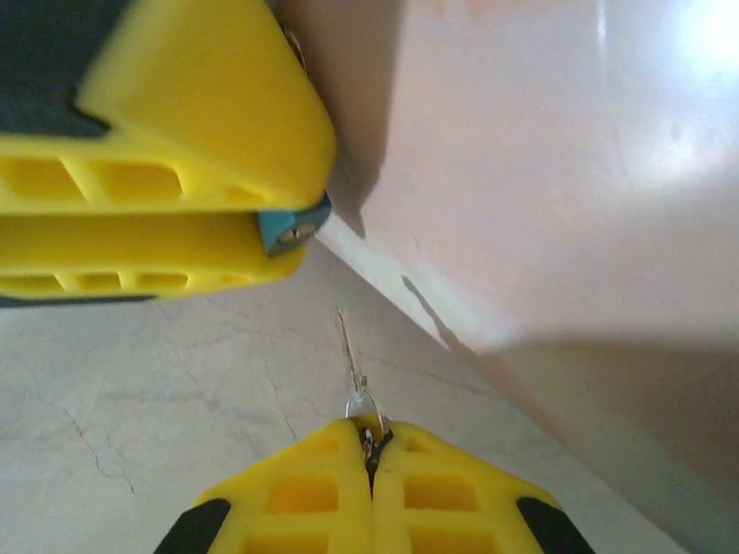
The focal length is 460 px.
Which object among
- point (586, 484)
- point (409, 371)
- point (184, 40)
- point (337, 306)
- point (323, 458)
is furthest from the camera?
point (337, 306)

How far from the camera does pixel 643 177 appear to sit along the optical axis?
4.4 centimetres

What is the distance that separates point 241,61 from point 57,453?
23.7cm

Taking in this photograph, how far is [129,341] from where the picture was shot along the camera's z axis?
0.24 metres

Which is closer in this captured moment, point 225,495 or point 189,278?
point 225,495

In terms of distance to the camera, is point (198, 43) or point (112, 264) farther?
point (112, 264)

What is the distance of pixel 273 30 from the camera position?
0.07m

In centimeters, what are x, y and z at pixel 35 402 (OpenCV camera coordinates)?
(-17.9, 6.7, 24.4)

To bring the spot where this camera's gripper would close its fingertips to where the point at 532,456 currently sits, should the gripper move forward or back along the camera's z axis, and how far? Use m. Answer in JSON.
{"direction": "forward", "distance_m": 0.053}

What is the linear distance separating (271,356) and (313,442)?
0.413 feet

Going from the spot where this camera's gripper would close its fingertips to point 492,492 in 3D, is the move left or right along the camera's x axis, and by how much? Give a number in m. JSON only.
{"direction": "right", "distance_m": 0.017}

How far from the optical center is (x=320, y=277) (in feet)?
0.71

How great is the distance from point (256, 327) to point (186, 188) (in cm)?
15.8

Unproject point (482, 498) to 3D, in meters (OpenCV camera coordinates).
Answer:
(0.017, 0.031, 0.064)

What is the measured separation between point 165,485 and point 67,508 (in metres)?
0.05

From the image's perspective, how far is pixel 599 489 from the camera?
0.442 feet

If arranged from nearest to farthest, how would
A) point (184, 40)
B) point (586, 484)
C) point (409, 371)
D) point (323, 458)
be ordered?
1. point (184, 40)
2. point (323, 458)
3. point (586, 484)
4. point (409, 371)

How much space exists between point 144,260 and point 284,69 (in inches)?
1.74

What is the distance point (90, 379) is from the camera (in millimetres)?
238

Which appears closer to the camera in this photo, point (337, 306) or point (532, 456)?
point (532, 456)

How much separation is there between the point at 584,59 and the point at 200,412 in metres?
0.20

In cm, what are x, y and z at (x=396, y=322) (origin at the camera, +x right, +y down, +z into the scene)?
(1.4, 1.8, 18.9)

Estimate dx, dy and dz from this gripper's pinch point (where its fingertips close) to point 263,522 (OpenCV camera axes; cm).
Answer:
(-1.5, -0.3, -3.3)

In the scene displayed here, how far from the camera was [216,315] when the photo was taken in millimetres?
228

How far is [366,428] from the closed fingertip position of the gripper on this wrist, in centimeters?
0.9

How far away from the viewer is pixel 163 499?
0.610 ft

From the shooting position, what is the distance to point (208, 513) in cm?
6.1
